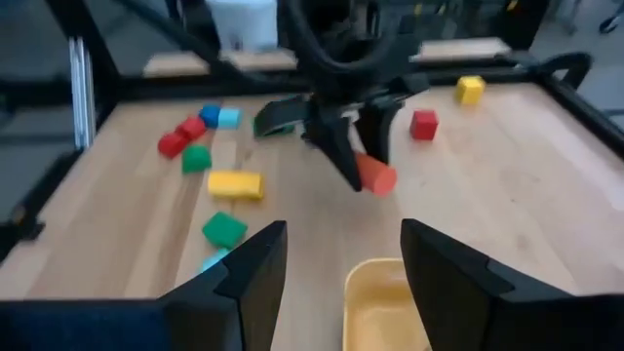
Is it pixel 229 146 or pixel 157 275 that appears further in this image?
pixel 229 146

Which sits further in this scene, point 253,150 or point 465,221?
point 253,150

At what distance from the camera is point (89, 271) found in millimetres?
309

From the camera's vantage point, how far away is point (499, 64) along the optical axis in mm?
562

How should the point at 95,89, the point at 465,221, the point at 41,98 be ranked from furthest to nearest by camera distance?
1. the point at 41,98
2. the point at 95,89
3. the point at 465,221

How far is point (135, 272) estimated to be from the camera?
0.306 m

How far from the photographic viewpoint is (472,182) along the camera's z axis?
38.1 cm

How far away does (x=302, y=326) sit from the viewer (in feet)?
0.877

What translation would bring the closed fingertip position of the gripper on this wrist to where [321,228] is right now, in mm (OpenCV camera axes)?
(-3, 37, 229)

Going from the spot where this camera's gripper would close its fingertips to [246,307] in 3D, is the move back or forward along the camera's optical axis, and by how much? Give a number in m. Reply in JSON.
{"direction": "back", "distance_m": 0.044}

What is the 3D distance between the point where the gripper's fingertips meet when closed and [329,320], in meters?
0.192

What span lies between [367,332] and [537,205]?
0.248 metres

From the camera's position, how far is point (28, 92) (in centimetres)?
54.0

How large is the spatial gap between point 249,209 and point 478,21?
2.175 metres

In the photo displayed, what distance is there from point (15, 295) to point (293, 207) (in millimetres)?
275

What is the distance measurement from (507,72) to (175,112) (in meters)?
0.564

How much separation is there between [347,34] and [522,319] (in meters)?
0.269

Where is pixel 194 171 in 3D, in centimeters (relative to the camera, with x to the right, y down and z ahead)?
(-15.6, -0.7, 40.9)

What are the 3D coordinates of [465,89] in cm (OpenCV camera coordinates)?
(23.4, -13.5, 48.7)

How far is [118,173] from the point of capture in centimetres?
41.1

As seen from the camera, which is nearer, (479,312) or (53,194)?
(479,312)

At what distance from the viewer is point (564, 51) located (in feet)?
8.115

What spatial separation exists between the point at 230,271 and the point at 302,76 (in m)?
0.513

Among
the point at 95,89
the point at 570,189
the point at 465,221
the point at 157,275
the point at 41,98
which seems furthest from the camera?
the point at 41,98

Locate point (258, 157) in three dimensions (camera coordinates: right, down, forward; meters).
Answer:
(-0.074, -0.026, 0.424)

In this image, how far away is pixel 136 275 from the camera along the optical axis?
30.5cm

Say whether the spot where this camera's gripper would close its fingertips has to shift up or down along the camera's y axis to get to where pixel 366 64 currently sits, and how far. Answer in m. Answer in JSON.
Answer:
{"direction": "up", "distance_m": 0.105}
